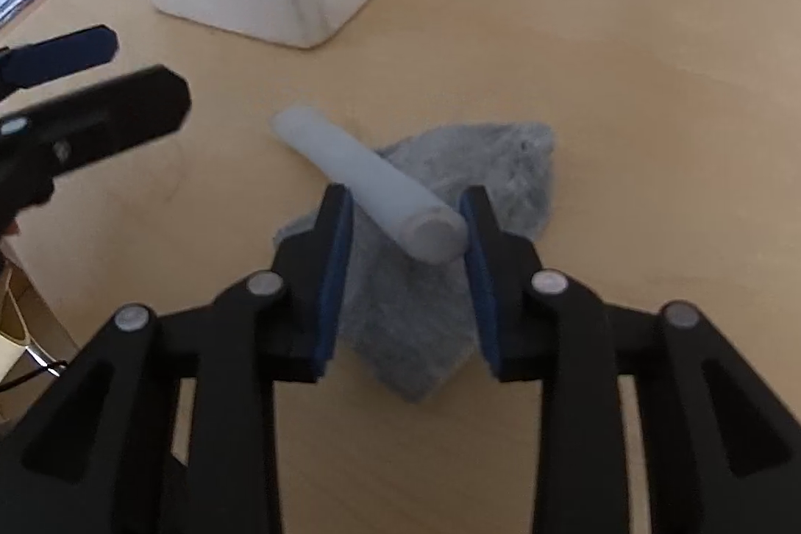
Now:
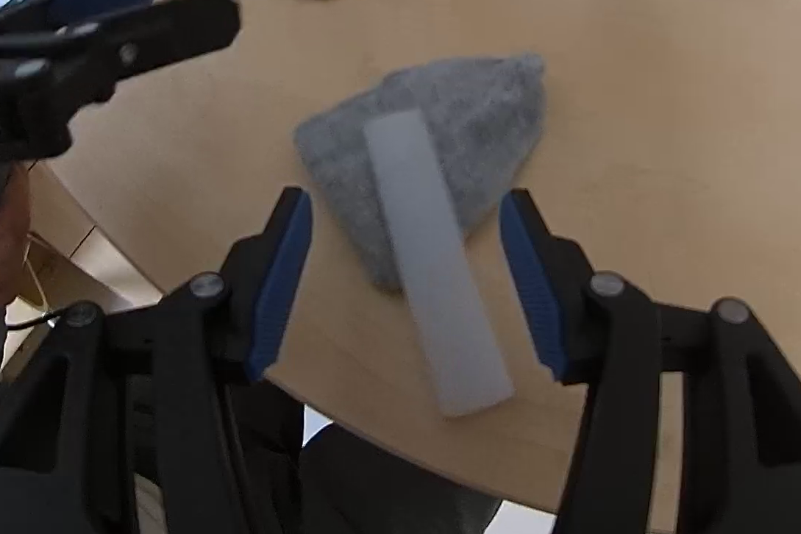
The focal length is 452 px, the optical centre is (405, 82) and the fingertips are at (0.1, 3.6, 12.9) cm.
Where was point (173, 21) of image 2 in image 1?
[109, 111]
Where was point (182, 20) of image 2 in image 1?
[120, 109]
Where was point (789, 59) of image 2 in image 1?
out of view
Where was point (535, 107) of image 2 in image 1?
[543, 192]
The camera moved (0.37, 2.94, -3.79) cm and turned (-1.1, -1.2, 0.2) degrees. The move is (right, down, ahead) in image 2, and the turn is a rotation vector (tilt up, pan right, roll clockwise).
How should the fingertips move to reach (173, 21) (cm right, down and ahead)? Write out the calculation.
Same point in image 1: (109, 111)
Lens distortion: too large to triangulate
Depth ~ 11.0 cm
Right of the camera ~ -6.3 cm
Down from the camera ~ -1.6 cm
Offset = (right, down, depth) - fingertips = (-6.3, -1.6, 11.0) - (0.1, 3.6, 12.9) = (-6.4, -5.2, -1.9) cm
Is that point where the fingertips would close? no
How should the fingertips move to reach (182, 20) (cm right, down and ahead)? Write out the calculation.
Same point in image 1: (120, 109)
Lens distortion: too large to triangulate
Depth ~ 11.3 cm
Right of the camera ~ -6.2 cm
Down from the camera ~ -1.7 cm
Offset = (right, down, depth) - fingertips = (-6.2, -1.7, 11.3) - (0.1, 3.6, 12.9) = (-6.3, -5.3, -1.6) cm
Is that point where the fingertips would close? no
